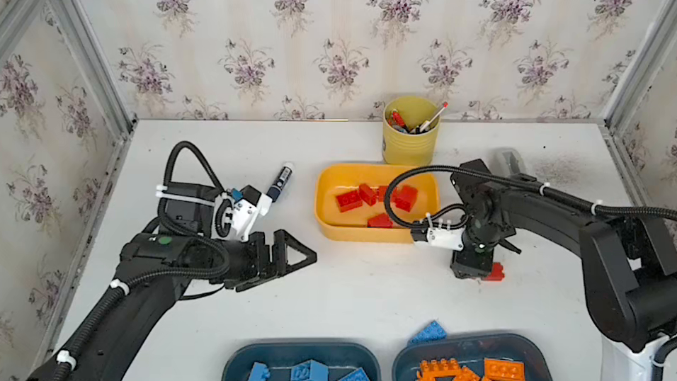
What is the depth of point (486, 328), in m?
0.92
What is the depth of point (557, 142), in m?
1.23
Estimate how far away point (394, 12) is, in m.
1.08
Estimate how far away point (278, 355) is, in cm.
84.7
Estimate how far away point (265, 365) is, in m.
0.84
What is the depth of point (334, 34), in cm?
111.9
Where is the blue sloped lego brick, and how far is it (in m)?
(306, 372), 0.823 m
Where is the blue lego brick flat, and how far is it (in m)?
(259, 375), 0.822 m
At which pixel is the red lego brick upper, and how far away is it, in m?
(348, 202), 1.063 m
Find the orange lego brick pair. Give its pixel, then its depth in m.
(512, 372), 0.852 m
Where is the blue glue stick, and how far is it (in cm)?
(285, 174), 111.2 cm
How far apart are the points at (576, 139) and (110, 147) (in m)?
1.11
